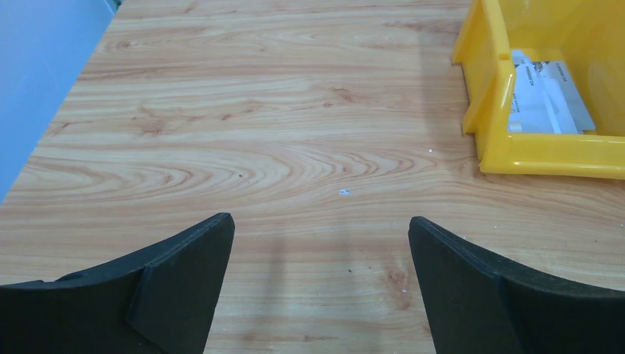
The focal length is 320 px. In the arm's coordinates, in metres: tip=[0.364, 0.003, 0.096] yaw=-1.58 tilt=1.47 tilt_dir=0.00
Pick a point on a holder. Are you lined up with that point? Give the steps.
Holder: at (545, 155)
Where the gripper would land if lowered straight down: (326, 274)
Error right in the image ≈ 0.151 m
Error up in the image ≈ 0.069 m
Image right, in the arm's axes = (cos(yaw), sin(yaw)) = (cos(-1.58), sin(-1.58)) = (-0.009, -1.000)
Image up, in the arm's axes = (-sin(yaw), cos(yaw)) = (1.000, -0.009)
Move = error right · image right + error up · image up = 0.151 · (-0.009, -1.000) + 0.069 · (1.000, -0.009) = (0.068, -0.152) m
Target = tip + move = (0.364, 0.003) + (0.068, -0.152) = (0.432, -0.149) m
Length of the move = √(0.068² + (-0.152)²) = 0.167 m
Lined up (within 0.02 m)? 0.167 ≥ 0.02, so no
